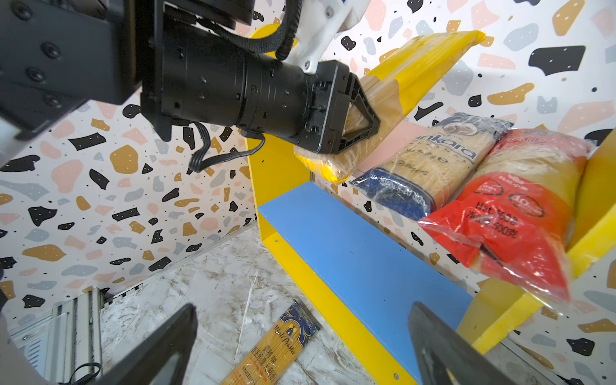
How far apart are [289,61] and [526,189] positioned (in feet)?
0.693

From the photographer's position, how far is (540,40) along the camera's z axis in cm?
32.7

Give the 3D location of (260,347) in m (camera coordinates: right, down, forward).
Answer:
(-0.091, 0.311, 0.456)

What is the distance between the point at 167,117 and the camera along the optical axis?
0.467 ft

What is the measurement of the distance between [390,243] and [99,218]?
706mm

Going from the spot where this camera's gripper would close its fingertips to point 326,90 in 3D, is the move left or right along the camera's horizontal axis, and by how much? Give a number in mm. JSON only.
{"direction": "right", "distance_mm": 19}

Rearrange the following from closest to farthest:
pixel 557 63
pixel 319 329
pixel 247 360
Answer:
pixel 557 63 → pixel 247 360 → pixel 319 329

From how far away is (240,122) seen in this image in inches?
6.30

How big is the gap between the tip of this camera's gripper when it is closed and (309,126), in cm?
13.3

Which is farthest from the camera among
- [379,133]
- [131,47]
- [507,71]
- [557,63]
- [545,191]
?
[507,71]

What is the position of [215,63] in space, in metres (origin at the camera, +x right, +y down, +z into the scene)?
(-0.055, -0.073, 0.134)

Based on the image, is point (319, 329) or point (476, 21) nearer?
point (476, 21)

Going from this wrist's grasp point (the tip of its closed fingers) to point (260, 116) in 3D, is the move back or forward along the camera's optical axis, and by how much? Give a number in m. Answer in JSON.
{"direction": "forward", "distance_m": 0.068}

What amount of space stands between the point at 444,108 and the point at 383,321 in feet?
1.366

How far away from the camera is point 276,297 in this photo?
0.566 meters

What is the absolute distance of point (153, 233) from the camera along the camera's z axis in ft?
2.033

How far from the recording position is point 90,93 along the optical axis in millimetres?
108

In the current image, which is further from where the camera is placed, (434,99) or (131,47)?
(434,99)

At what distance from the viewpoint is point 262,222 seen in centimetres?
65.5

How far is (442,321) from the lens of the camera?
80mm

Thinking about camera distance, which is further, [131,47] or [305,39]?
[305,39]

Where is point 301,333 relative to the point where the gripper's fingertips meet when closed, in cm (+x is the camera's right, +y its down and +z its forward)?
(-0.3, 24.8, 38.4)

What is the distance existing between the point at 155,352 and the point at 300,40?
0.211m

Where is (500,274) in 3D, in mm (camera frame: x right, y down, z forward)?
(134, 54, 147)

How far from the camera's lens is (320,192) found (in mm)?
667

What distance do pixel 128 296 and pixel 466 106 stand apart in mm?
894

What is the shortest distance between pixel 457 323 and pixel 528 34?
17.94 inches
